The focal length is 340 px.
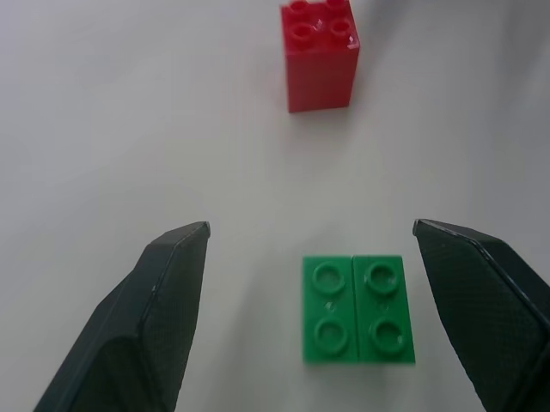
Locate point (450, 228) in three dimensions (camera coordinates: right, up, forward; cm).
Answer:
(4.5, -0.5, 8.6)

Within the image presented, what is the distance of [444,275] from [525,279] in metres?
0.022

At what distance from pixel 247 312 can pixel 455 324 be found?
0.074 metres

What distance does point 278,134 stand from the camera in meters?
0.176

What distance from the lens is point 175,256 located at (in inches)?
2.87

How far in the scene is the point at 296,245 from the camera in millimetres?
145

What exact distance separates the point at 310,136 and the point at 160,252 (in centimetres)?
11.8

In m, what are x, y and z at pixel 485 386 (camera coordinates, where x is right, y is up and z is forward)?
(0.044, -0.037, 0.069)

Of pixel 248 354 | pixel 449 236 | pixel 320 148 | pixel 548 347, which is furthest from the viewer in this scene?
pixel 320 148

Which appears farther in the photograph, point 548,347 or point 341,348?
point 341,348

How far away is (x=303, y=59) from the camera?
15.3 cm

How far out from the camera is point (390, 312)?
0.103 meters

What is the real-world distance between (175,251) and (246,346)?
0.066m

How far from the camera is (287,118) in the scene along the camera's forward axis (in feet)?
0.588

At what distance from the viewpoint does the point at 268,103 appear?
0.185m

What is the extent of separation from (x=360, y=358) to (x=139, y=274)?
0.227ft

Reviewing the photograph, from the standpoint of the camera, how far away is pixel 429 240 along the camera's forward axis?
9.3cm

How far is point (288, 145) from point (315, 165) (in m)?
0.018

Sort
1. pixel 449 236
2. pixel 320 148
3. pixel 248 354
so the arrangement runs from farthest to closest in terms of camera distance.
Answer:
pixel 320 148 → pixel 248 354 → pixel 449 236

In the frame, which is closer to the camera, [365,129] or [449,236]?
[449,236]

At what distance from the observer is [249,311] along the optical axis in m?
0.131

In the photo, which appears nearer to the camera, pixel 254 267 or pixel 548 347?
pixel 548 347

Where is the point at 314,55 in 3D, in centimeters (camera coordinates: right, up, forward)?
(1.7, 6.8, 15.1)
